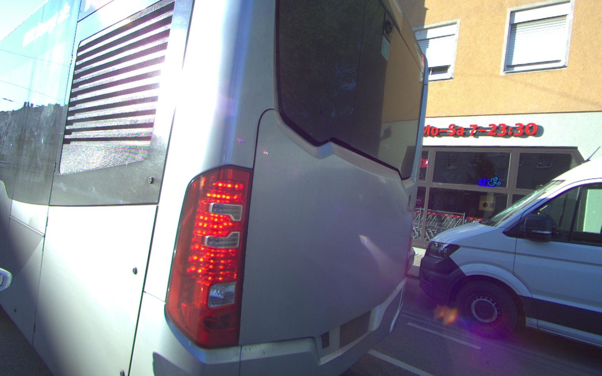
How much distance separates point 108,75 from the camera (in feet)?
6.45

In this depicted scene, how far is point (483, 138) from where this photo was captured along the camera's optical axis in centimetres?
835

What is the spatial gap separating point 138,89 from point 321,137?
0.94 metres

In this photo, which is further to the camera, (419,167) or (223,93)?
(419,167)

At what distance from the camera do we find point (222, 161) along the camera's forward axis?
1.18 meters

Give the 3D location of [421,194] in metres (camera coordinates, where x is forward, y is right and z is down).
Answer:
(2.95, 1.14, -0.01)

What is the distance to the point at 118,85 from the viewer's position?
167cm

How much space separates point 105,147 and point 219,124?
95 centimetres

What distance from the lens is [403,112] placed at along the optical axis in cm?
236

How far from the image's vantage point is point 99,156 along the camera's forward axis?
1.66 m

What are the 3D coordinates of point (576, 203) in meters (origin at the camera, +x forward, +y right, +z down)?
(3.60, 3.19, 0.08)

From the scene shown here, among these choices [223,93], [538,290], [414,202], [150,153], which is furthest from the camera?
[538,290]

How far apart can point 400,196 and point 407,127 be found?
1.82ft

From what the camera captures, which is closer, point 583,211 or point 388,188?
point 388,188

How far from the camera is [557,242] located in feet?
12.0

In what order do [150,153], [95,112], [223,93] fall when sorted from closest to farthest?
[223,93], [150,153], [95,112]

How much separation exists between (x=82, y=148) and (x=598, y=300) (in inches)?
199

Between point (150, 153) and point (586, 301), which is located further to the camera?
point (586, 301)

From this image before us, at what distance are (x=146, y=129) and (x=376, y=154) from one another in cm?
132

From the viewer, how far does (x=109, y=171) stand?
4.80 feet

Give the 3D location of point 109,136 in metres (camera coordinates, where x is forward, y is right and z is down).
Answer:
(1.66, -1.04, -0.31)

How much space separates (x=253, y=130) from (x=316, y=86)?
45 centimetres

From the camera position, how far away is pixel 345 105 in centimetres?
158
